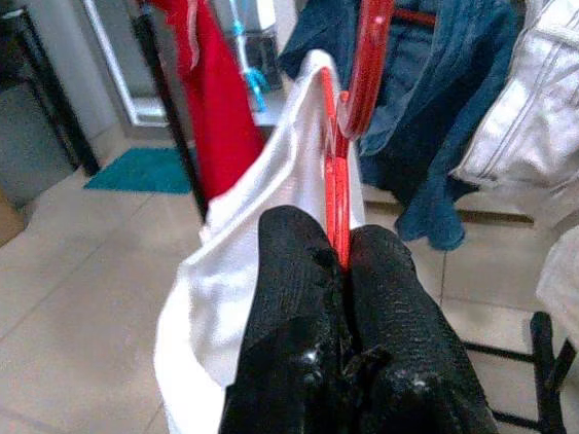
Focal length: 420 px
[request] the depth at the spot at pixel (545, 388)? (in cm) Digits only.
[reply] 77.3
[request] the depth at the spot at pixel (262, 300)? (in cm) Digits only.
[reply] 6.7
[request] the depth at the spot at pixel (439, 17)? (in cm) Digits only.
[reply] 38.0
